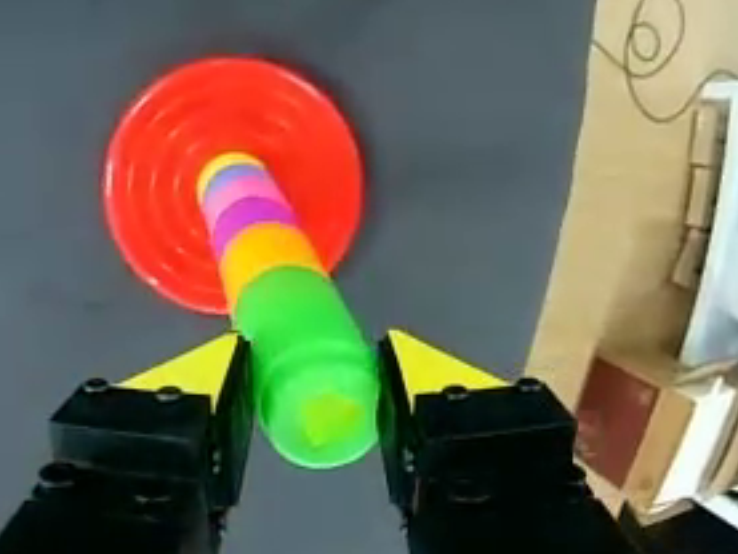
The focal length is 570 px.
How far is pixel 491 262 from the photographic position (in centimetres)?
43.3

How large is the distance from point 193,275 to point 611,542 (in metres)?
0.32

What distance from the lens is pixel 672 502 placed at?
125.7cm

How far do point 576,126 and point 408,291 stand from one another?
189 mm

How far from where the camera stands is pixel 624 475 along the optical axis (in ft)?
4.42

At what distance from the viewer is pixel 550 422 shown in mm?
89

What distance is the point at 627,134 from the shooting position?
132.9cm

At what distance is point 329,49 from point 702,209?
58.08 inches

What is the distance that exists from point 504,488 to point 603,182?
1.41 m

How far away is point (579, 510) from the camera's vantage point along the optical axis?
0.07 metres

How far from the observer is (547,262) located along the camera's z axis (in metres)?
0.45

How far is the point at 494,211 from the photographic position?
421 millimetres

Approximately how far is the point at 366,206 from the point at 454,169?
2.79 inches

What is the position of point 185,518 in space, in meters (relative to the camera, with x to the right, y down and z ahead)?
(-0.024, 0.035, 0.072)

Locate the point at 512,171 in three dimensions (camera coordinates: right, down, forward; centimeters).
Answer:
(11.0, -7.7, 41.7)

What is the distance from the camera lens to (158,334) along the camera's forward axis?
377 millimetres

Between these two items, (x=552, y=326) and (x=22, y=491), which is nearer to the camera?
(x=22, y=491)

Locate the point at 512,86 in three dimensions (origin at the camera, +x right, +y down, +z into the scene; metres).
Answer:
(0.110, -0.140, 0.398)

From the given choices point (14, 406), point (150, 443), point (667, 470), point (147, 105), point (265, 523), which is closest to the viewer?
point (150, 443)

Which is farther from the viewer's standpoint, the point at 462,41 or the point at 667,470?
the point at 667,470

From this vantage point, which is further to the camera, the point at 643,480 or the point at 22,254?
the point at 643,480

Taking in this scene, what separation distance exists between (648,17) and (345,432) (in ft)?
5.05

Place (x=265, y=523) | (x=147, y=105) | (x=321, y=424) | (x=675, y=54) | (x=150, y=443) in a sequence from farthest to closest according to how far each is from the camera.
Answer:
(x=675, y=54) > (x=265, y=523) > (x=147, y=105) > (x=321, y=424) > (x=150, y=443)
